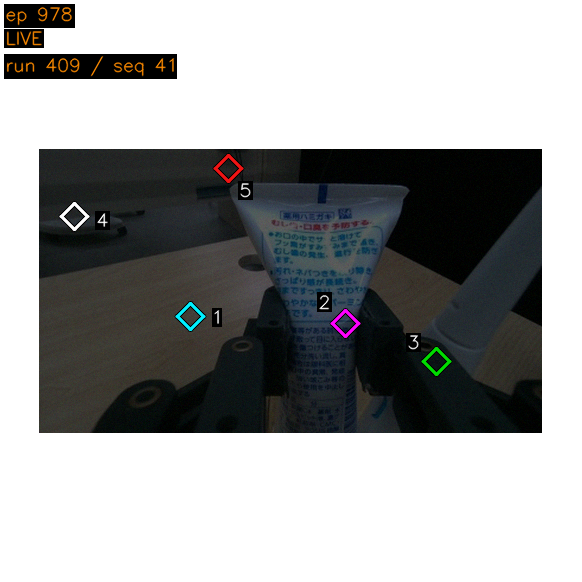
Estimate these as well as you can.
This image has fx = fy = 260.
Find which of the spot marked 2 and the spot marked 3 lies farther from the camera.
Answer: spot marked 2
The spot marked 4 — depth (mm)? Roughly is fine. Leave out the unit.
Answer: 1043
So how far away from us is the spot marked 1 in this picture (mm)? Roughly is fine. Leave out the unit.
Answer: 285
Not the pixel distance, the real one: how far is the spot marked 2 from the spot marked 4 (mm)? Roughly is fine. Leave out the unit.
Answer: 1350
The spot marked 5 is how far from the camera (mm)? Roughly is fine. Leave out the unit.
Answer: 1302
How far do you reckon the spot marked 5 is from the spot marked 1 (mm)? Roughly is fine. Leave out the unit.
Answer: 1226
